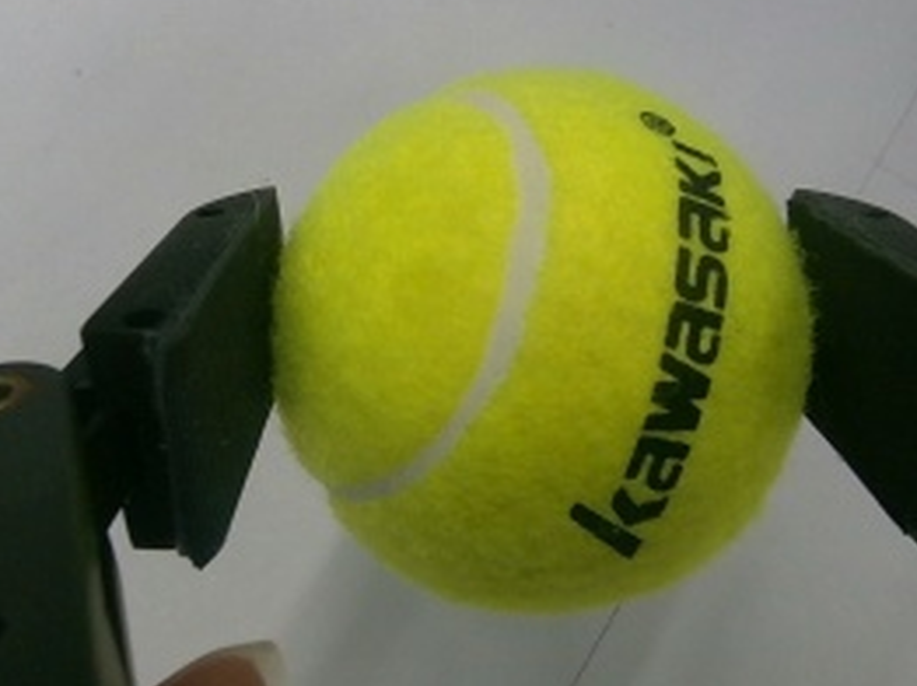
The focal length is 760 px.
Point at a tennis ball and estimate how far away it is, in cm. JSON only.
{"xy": [540, 344], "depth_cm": 8.1}
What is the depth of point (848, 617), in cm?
16.9
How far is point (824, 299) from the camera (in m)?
0.10
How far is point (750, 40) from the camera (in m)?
0.22
